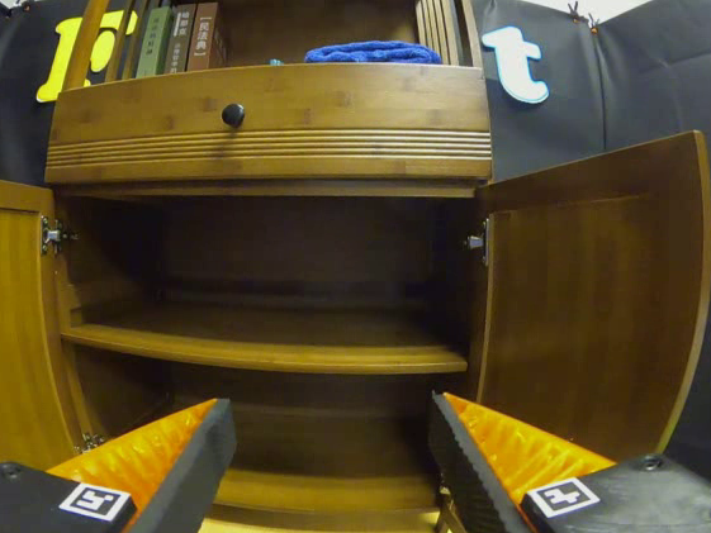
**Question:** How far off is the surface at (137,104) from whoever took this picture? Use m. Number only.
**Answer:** 0.402

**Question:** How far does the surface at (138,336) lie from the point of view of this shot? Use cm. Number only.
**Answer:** 51.6

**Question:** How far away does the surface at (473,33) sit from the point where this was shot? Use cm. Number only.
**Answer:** 42.9

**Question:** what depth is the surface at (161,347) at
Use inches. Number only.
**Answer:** 19.1

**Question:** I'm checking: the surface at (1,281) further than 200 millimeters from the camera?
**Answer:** Yes

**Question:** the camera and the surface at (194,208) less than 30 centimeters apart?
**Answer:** No

